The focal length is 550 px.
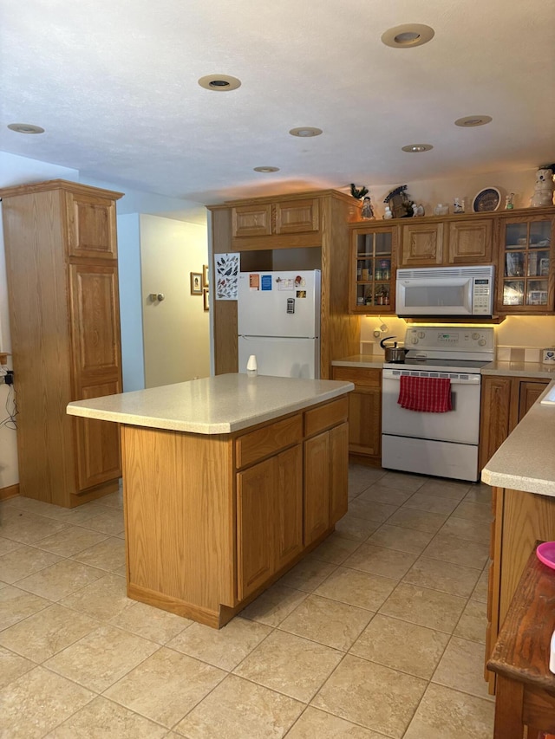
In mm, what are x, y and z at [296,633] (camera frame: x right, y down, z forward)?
(76, 1082, 2258)

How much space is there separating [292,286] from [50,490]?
7.85 feet

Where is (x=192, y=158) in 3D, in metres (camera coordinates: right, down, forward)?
(-0.61, -1.51, 3.95)

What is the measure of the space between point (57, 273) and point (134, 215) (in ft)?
9.20

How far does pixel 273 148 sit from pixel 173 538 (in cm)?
262

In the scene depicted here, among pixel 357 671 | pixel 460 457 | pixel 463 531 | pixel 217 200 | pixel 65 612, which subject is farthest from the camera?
pixel 217 200

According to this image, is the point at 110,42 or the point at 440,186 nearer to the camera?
the point at 110,42

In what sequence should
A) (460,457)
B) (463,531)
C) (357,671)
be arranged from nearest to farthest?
(357,671)
(463,531)
(460,457)

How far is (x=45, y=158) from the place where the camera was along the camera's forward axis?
3.92 meters

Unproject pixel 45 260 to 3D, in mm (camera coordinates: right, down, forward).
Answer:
(-1488, -701, 3539)

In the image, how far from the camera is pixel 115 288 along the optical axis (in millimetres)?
3842

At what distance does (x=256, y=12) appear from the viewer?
2.00m

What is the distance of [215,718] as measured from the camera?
178cm

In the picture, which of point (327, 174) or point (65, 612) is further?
point (327, 174)

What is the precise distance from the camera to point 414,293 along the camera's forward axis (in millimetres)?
4438

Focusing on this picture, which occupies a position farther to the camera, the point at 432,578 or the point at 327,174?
the point at 327,174

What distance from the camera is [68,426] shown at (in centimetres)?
358

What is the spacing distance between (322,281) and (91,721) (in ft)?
11.3

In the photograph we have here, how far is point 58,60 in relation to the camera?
93.7 inches

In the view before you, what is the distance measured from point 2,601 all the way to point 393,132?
129 inches

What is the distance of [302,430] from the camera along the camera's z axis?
2.67 metres

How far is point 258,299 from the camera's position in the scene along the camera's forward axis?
4.75 meters

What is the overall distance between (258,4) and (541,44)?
1.17 m
